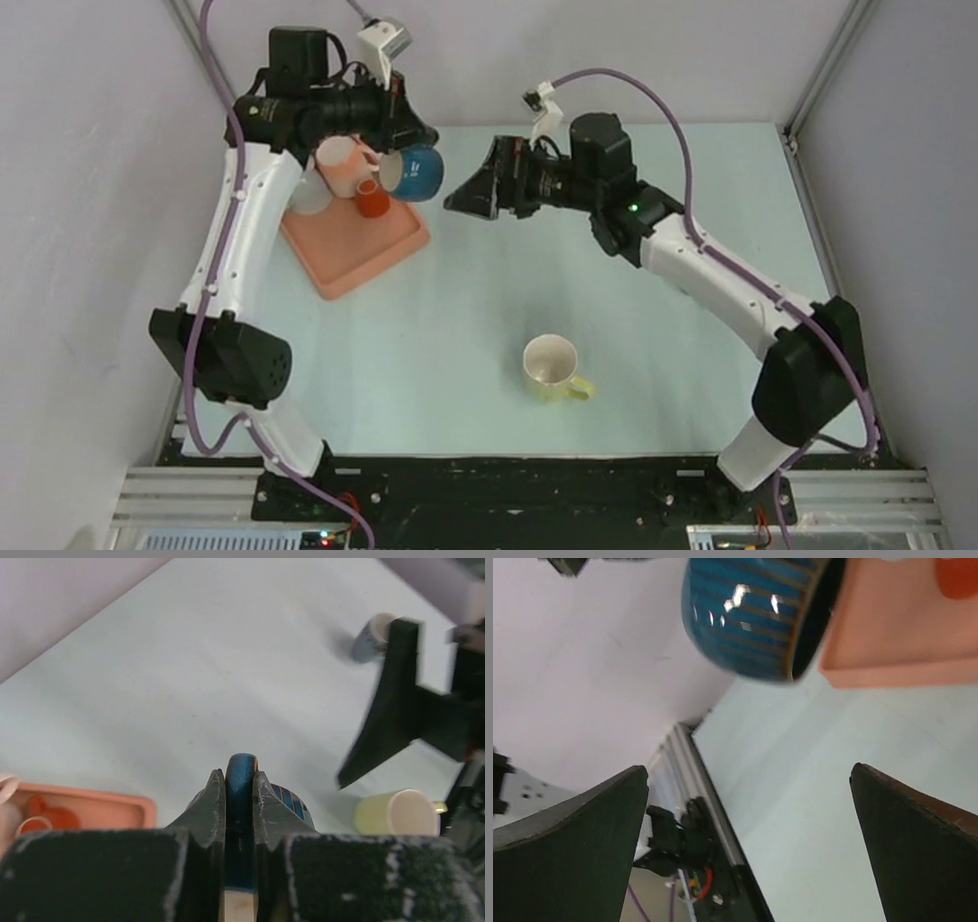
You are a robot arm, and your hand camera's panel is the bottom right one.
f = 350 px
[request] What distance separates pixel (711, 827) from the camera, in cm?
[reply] 60.6 cm, roughly.
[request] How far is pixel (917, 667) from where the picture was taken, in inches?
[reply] The camera is 15.2 in from pixel (917, 667).
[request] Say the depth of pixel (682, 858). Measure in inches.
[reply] Approximately 21.0 in.
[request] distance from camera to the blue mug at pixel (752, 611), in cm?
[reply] The camera is 14.4 cm from the blue mug at pixel (752, 611).
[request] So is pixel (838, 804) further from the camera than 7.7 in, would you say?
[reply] Yes.
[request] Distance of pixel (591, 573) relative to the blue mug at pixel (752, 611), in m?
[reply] 0.503 m
